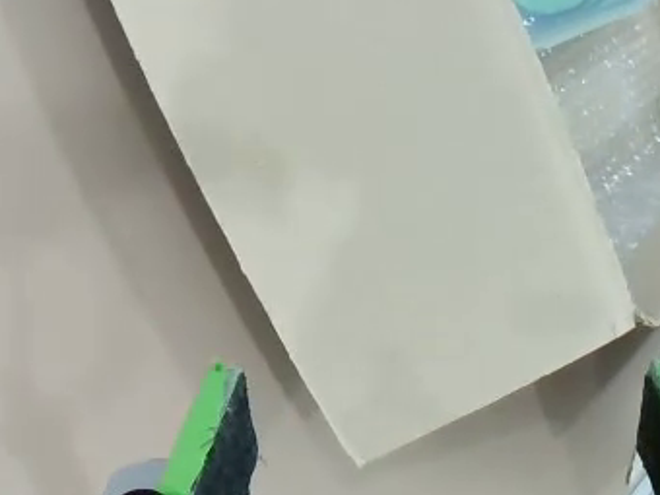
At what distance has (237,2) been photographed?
224 millimetres

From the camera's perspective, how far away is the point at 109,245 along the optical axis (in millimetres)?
262

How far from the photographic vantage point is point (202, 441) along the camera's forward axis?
0.118 m

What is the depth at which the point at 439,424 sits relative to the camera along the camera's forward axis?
26.5cm

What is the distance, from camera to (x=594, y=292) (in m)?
0.258

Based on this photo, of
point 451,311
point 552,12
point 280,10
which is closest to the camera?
point 280,10

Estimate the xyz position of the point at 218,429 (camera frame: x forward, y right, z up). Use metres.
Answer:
(0.122, -0.020, -0.033)

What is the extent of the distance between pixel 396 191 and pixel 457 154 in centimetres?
2.5

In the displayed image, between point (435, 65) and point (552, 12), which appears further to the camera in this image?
point (552, 12)

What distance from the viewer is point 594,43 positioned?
0.401 metres

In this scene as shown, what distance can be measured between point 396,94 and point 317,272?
67 mm

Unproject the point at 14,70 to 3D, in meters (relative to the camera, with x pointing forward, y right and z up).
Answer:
(0.242, -0.120, 0.063)

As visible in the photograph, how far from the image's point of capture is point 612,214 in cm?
36.2

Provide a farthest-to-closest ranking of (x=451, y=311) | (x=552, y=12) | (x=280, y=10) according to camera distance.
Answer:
1. (x=552, y=12)
2. (x=451, y=311)
3. (x=280, y=10)

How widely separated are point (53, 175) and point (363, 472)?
0.189m

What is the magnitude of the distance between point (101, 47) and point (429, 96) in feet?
0.424

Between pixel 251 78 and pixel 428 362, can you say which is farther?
pixel 428 362

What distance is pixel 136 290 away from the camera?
0.267 metres

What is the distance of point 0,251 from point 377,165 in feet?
0.462

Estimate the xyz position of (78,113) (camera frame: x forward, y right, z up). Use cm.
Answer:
(25.6, -9.7, 4.9)

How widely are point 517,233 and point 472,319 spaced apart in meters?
0.036

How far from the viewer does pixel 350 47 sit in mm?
230

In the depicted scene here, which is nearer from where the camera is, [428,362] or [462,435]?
[428,362]
